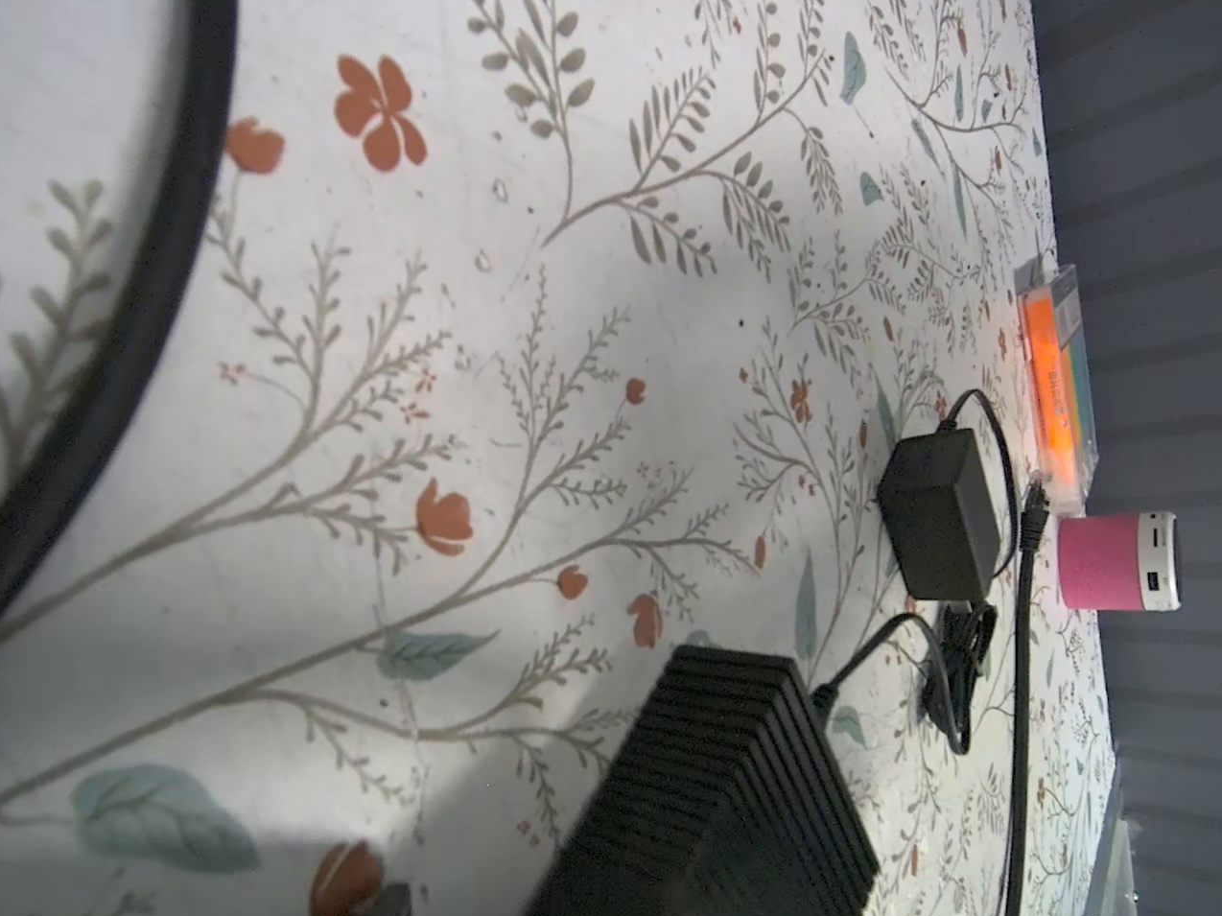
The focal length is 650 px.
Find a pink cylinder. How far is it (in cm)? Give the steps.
Location: (1099, 542)
Opposite edges: (1098, 517), (1102, 609)
Apparent size = sqrt((1102 - 1098)^2 + (609 - 517)^2) = 92 px
Actual size ≈ 5.9 cm
Depth = focal length * actual size / apparent size = 650 * 5.9 / 92 = 41.7 cm
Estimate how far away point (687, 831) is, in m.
0.11
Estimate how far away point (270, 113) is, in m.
0.09
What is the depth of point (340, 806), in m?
0.09
